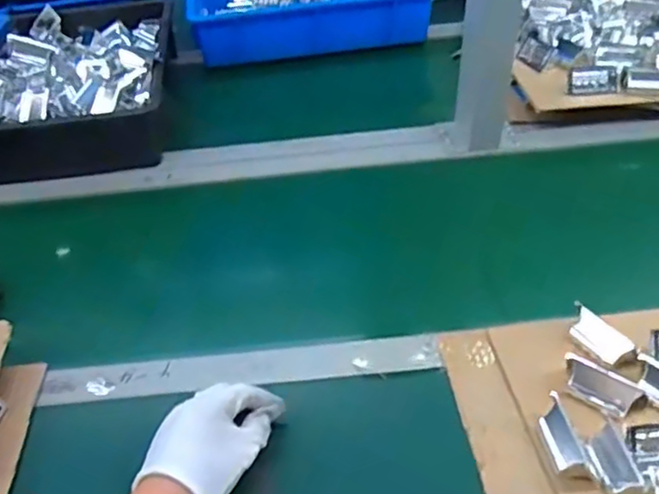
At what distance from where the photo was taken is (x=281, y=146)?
91.7 centimetres

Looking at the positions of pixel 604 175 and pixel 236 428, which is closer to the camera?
pixel 236 428

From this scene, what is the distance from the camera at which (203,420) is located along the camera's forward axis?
1.534 feet

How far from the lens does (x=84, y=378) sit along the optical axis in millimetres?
598

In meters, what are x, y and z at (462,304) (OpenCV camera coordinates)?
(0.185, 0.082, 0.924)

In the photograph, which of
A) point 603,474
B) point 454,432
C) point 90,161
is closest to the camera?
point 603,474

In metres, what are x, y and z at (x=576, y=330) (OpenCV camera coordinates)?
(0.216, 0.074, 0.585)

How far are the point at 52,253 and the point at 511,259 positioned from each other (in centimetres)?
62.4

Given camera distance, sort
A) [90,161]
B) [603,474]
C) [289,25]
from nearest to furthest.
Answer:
[603,474] < [90,161] < [289,25]

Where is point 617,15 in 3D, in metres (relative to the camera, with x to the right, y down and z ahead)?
(0.436, -0.353, 1.029)

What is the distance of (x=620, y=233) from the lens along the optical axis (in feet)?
2.844

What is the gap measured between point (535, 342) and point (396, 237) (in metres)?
0.368

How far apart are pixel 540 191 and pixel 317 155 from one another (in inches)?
11.72

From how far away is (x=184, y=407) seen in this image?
1.597 ft

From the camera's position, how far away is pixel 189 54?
3.609ft

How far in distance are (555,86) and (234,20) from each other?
1.734 ft

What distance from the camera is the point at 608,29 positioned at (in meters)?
0.992

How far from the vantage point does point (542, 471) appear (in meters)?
0.496

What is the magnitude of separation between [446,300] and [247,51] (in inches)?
21.29

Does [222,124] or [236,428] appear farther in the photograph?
[222,124]

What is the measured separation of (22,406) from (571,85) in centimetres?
75.9

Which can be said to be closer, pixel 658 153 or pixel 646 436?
pixel 646 436

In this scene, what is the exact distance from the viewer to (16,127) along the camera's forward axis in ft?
2.631
